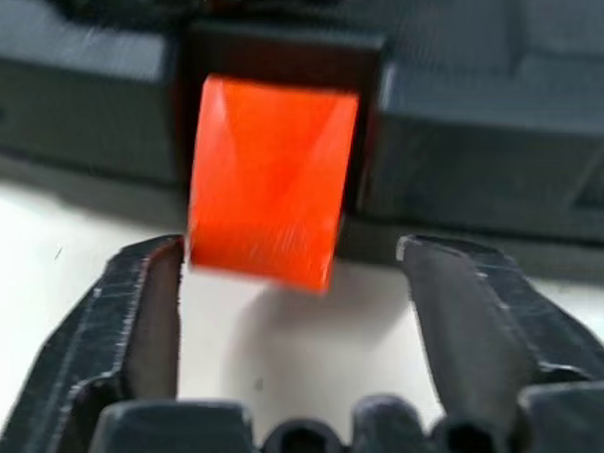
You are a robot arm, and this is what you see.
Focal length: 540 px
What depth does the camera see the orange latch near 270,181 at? 3.7 inches
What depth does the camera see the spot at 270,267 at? 3.9 inches
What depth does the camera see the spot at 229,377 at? 4.7 inches
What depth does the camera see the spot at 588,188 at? 3.8 inches
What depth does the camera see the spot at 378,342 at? 4.9 inches
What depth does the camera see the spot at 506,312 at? 3.0 inches
